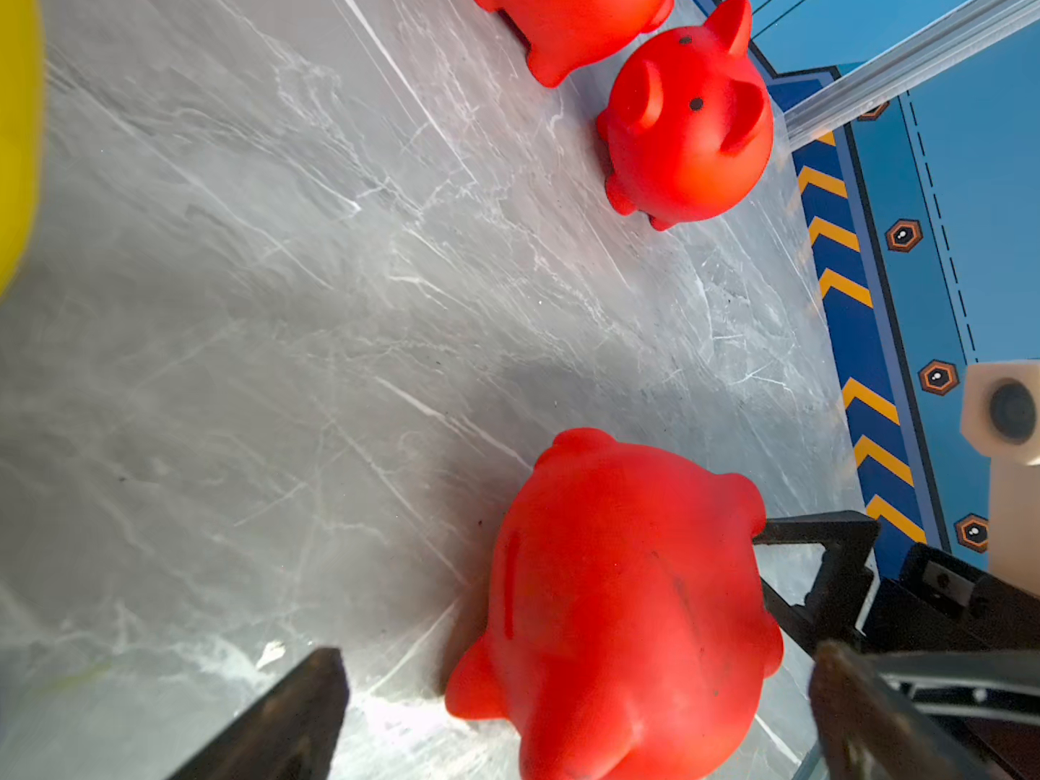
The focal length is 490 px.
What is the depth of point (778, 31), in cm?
63.6
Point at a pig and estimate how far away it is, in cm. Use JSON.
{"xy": [687, 126], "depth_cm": 27.5}
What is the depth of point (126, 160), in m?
0.145
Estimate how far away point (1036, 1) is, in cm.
59.8
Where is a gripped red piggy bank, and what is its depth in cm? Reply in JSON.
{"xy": [624, 656], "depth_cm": 13.5}
